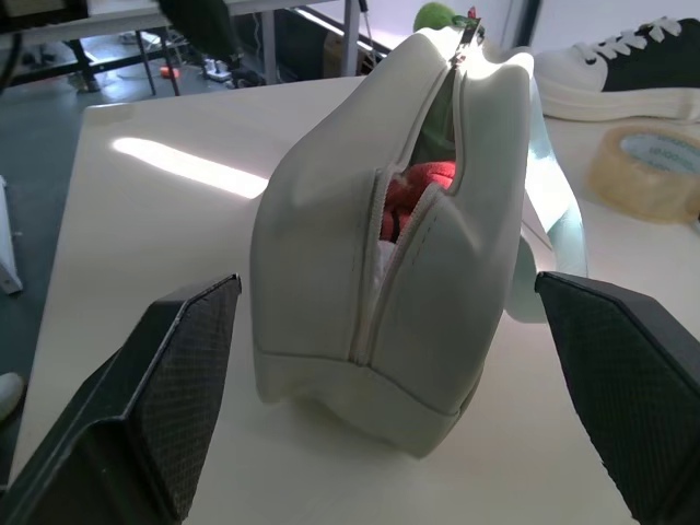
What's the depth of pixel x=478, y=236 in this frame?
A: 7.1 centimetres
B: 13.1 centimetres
B: 13.1 centimetres
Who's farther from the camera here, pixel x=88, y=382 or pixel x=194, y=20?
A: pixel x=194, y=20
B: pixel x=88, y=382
A: pixel x=194, y=20
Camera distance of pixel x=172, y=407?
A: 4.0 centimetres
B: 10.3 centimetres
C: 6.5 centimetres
C: 6.5 centimetres
